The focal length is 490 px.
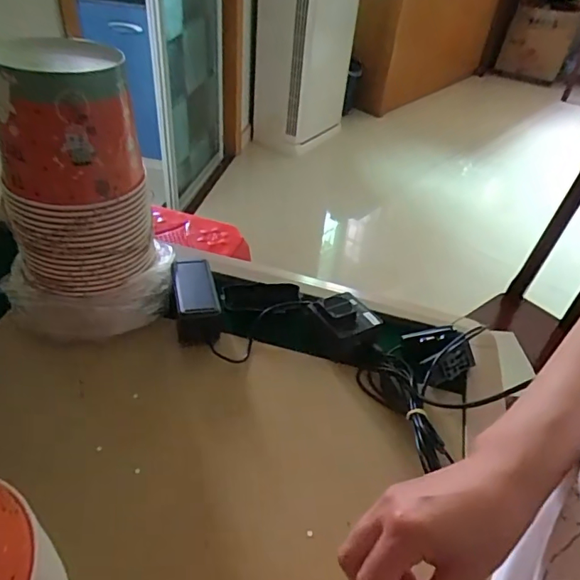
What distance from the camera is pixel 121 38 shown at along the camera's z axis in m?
2.345

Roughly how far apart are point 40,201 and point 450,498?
1.587 ft

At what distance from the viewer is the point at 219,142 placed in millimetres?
2513

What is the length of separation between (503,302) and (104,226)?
106.3cm

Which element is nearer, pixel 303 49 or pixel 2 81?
pixel 2 81

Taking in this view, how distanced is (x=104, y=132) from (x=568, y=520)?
518 mm

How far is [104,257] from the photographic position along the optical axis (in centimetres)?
57.8

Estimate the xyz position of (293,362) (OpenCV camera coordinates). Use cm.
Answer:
(0.5, 9.3, 63.1)

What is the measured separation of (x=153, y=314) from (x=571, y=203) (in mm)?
1045

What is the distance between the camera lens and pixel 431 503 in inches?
11.23

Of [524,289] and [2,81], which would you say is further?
[524,289]

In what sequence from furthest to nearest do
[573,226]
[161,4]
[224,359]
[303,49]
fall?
[303,49] > [161,4] > [573,226] > [224,359]

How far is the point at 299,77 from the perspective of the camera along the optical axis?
270.1 cm

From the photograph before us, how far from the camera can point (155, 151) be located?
2.579m

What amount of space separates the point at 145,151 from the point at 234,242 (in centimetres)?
170.2

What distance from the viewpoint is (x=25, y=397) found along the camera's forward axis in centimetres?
56.3

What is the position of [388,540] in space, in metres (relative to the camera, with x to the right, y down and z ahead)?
(0.055, 0.142, 0.279)

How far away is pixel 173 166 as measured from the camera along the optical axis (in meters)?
2.455

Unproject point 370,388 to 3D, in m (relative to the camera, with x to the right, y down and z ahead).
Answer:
(0.100, 0.122, 0.614)

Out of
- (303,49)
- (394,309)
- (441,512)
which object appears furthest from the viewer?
(303,49)

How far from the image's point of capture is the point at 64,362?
23.36 inches

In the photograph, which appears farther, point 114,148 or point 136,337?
point 136,337

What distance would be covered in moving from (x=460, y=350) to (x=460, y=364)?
0.017 m
